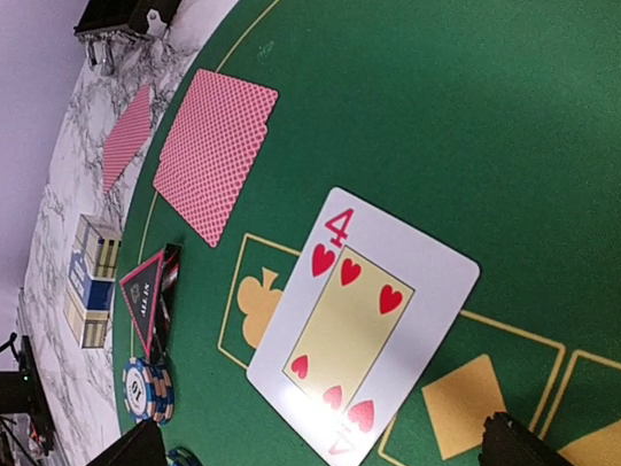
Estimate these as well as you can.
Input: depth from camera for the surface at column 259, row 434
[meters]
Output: About 0.152 m from the camera.
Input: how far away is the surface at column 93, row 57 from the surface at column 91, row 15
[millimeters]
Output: It's about 90 mm.
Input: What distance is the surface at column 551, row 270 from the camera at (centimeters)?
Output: That's 9.3 cm.
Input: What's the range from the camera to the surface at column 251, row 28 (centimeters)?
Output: Depth: 20.0 cm.
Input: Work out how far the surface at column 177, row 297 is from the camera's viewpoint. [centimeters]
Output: The depth is 20.4 cm.
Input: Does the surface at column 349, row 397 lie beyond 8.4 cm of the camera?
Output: Yes
